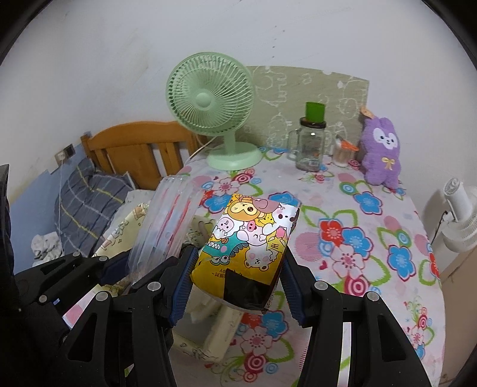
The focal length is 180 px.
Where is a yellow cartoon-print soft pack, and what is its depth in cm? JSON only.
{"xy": [253, 235], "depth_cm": 11.1}
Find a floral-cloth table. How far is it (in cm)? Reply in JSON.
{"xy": [358, 232], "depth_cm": 30.4}
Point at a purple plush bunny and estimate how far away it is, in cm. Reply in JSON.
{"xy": [382, 148], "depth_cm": 37.5}
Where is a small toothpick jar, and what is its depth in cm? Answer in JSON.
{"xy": [341, 153], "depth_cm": 46.7}
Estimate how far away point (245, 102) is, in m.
0.359
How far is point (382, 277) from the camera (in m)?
0.223
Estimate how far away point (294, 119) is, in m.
0.531
